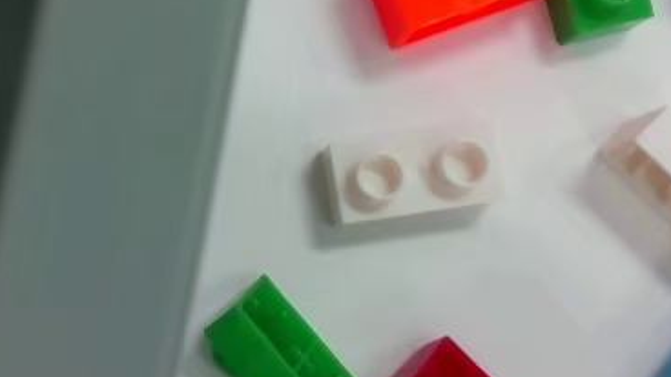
Asked which side of the green block at (263, 343) the white block at (425, 170) is on, which answer would be the truth, right or left?
A: right
B: left
A
Which is horizontally closer to the left edge of the image, the white block at (425, 170) or the green block at (263, 343)?
A: the white block
B: the green block
B
